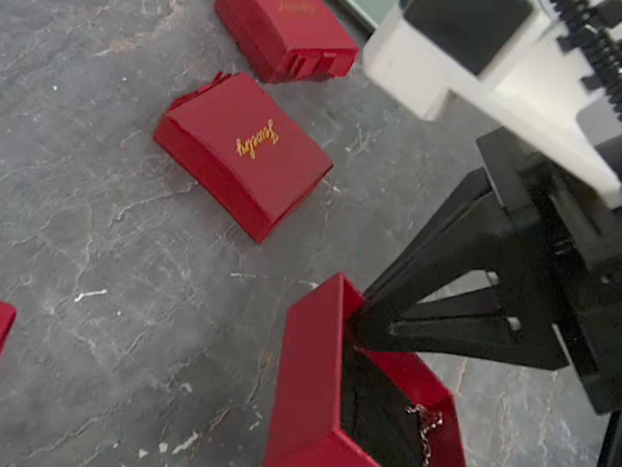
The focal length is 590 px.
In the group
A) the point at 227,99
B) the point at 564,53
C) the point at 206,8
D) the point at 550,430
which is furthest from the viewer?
the point at 206,8

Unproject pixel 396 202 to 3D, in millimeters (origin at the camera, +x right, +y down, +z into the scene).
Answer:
(61, -22, 441)

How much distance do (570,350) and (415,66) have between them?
0.358ft

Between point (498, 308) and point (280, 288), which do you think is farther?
point (280, 288)

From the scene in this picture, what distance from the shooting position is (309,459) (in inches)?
7.94

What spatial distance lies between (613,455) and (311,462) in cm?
28.9

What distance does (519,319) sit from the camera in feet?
0.743

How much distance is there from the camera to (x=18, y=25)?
1.071 ft

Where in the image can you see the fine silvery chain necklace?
[425, 454]

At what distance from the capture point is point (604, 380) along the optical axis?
208mm

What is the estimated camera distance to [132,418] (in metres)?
0.241

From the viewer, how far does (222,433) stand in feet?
0.858

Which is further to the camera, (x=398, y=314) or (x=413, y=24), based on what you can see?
(x=398, y=314)

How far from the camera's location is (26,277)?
0.247 metres

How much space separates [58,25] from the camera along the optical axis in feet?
1.133

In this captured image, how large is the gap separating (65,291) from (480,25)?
194 millimetres

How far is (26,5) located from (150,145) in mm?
114

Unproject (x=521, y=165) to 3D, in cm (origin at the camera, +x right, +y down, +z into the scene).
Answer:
(7.8, -2.4, 22.9)
